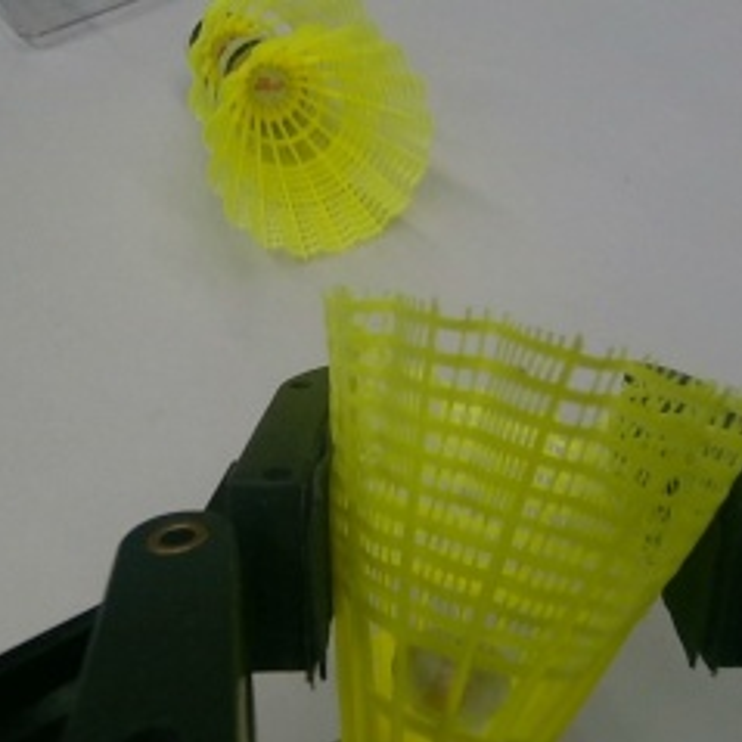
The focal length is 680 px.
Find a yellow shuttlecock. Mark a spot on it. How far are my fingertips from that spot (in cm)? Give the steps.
Where the fingertips would meet: at (480, 411), depth ≈ 11.2 cm
Yellow shuttlecock: at (305, 88), depth ≈ 22.2 cm
Forward = object depth − fingertip depth = 22.2 − 11.2 = 11.0 cm
Right of the fingertips ≈ -4.9 cm
Down from the fingertips ≈ -10.0 cm
Total distance = √(forward² + right² + down²) = √(11.0² + (-4.9)² + (-10.0)²) = 15.7 cm
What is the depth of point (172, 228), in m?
0.22
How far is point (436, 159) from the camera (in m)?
0.23
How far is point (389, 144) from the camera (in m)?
0.21
